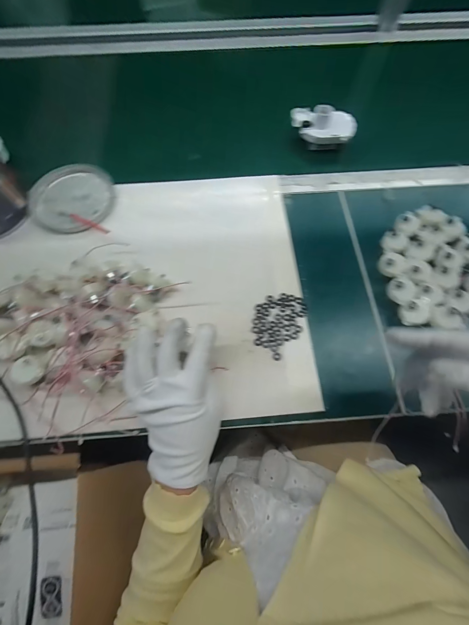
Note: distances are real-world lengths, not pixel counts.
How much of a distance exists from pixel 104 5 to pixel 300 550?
193.0 centimetres

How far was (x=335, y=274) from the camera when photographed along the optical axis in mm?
385

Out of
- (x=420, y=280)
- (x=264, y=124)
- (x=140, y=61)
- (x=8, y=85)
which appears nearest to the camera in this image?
(x=420, y=280)

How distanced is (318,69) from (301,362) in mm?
848

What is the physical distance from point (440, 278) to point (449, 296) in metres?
0.027

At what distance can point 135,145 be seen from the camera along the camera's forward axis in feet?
1.611

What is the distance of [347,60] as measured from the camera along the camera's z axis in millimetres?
709

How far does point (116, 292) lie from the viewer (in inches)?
13.11

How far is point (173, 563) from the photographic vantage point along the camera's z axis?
283 mm

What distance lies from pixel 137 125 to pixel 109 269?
0.351 metres

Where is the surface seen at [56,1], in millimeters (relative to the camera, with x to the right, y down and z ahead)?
(-726, -1266, 1085)

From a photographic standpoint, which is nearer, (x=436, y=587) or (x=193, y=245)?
(x=436, y=587)

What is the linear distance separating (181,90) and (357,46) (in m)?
0.457

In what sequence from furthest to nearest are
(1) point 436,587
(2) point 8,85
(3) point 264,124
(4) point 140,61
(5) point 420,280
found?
(3) point 264,124, (4) point 140,61, (2) point 8,85, (5) point 420,280, (1) point 436,587

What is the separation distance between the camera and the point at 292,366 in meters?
0.336

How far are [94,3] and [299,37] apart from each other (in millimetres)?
1124

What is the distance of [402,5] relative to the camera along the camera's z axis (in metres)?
0.580

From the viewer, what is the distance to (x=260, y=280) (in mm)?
386

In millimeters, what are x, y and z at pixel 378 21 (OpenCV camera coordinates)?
(331, -668, 612)

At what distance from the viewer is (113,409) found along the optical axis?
1.024 ft

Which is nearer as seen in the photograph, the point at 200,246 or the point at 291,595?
the point at 291,595

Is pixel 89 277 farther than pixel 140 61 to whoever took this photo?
No

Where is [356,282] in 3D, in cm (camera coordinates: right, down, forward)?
(17.3, -4.2, 37.8)
